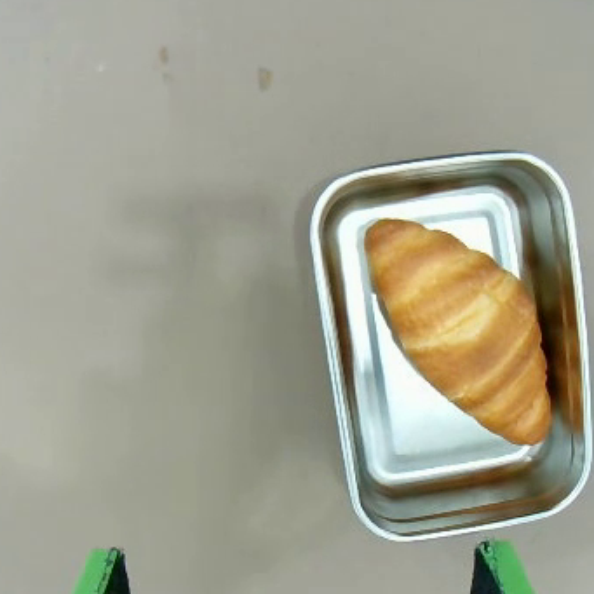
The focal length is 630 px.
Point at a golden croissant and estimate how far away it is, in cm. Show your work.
Location: (460, 316)
Opposite edges: (421, 373), (508, 273)
Size in the image = √((508 − 421)² + (373 − 273)²) = 133 px
Actual size ≈ 6.7 cm
Depth = focal length × actual size / size in the image = 630 × 6.7 / 133 = 31.7 cm
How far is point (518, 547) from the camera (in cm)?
36.7
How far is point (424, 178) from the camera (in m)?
0.309
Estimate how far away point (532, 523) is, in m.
0.366
